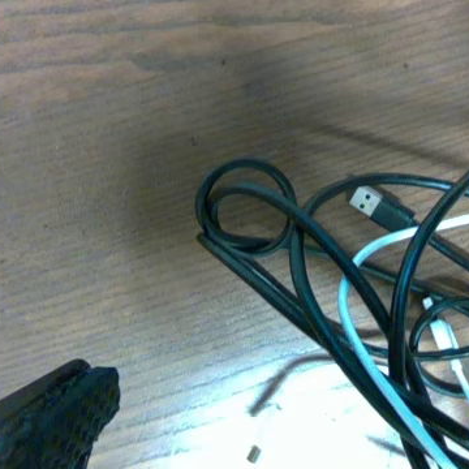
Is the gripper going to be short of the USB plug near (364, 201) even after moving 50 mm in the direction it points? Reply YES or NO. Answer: YES
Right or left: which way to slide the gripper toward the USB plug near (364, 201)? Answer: right
